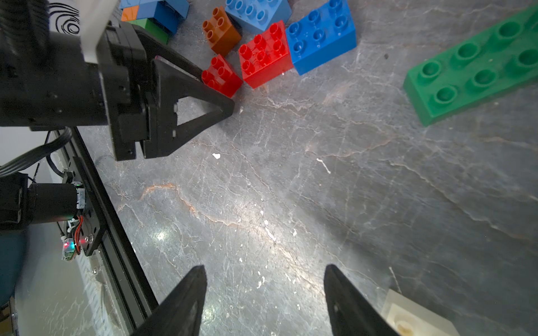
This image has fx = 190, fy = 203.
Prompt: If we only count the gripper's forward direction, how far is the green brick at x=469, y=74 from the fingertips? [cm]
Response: 4.8cm

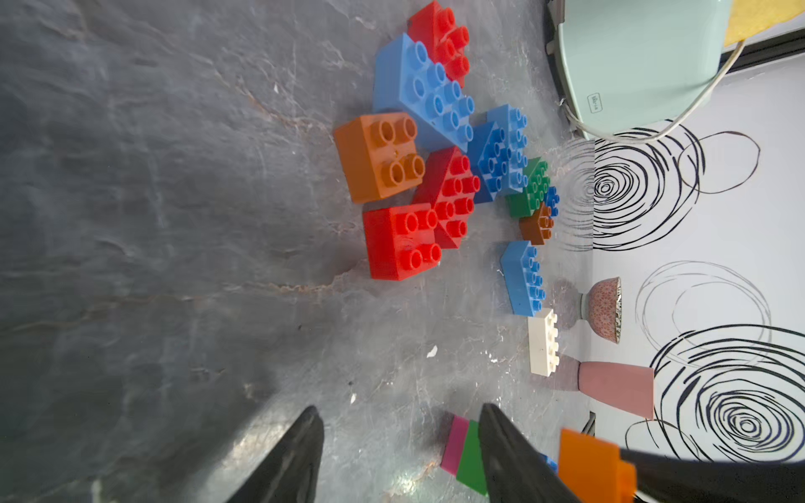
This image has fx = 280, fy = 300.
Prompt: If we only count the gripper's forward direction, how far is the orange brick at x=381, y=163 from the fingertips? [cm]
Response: 6.0cm

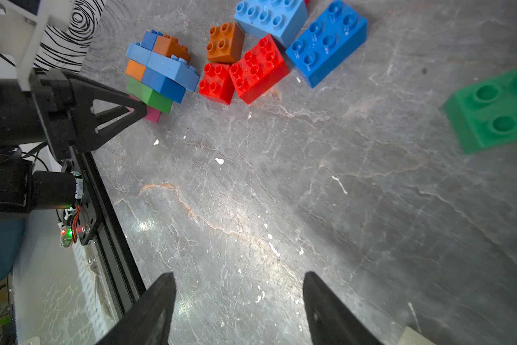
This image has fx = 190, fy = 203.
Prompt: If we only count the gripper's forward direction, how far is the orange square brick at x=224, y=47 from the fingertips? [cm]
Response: 15.9cm

